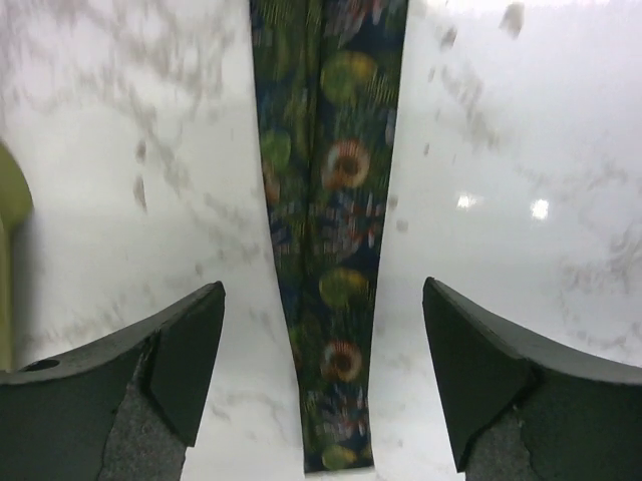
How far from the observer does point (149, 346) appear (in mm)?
88

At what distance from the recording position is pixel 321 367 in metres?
0.188

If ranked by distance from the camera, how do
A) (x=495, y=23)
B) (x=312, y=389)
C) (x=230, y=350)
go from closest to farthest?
(x=495, y=23) < (x=312, y=389) < (x=230, y=350)

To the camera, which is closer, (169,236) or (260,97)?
(260,97)

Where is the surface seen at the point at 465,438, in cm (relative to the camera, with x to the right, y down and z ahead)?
(3.8, 5.3, 10.5)

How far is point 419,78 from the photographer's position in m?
0.164

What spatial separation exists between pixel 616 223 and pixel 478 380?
0.395ft

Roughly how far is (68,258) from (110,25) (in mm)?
121

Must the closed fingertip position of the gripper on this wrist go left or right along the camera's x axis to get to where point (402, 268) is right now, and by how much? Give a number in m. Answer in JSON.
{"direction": "right", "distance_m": 0.038}

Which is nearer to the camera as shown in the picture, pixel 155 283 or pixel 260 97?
pixel 260 97

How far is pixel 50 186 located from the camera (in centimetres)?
20.4

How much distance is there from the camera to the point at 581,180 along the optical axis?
0.542ft

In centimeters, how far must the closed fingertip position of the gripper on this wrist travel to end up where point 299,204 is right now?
5.0

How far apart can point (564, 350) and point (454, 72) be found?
0.121m

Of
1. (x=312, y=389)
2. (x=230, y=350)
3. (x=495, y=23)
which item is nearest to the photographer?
(x=495, y=23)

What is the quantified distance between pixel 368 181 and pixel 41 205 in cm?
17.4

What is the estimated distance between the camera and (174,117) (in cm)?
18.4

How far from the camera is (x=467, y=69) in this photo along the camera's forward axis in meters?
0.160

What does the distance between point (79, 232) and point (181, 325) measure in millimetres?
143

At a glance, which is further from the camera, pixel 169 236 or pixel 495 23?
pixel 169 236

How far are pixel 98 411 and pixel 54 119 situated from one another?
0.183 meters

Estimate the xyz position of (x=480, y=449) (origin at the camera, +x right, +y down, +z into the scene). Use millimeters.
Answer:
(38, 51, 95)

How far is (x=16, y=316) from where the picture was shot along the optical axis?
0.754ft

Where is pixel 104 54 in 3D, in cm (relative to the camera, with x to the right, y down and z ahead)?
(-10.3, -8.7, 18.1)

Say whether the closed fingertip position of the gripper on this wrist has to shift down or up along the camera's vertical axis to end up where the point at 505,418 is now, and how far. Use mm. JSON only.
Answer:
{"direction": "down", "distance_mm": 19}

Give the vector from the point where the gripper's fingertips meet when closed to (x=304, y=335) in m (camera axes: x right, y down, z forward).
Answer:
(-0.009, 0.026, 0.042)

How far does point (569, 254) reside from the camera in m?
0.174
